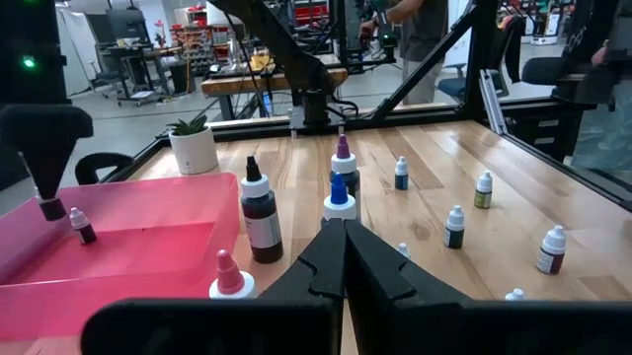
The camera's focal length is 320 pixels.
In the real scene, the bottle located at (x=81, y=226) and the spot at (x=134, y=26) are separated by 4.422 m, point to point.
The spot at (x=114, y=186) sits 0.411 m from the camera.
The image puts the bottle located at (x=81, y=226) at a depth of 0.400 m.
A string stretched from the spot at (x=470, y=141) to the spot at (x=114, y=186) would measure 0.607 m.
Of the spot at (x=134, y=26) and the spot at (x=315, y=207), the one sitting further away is the spot at (x=134, y=26).
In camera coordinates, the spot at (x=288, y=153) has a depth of 0.650 m.
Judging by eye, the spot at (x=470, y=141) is 0.623 m from the camera.
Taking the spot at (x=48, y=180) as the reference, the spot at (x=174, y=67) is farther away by 3.471 m.
